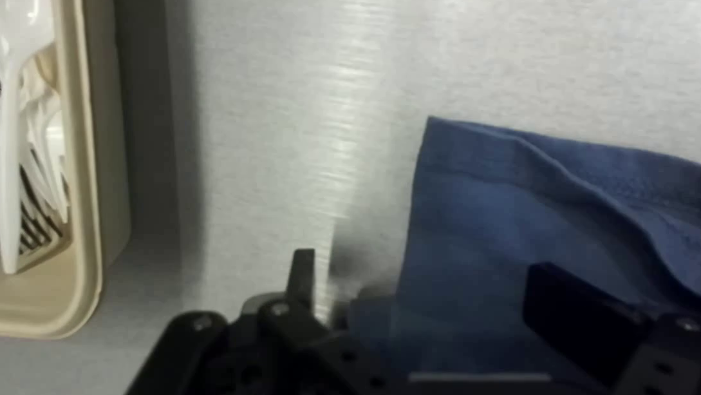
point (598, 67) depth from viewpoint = 0.154 m.
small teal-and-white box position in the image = Small teal-and-white box not visible.
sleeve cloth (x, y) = (477, 221)
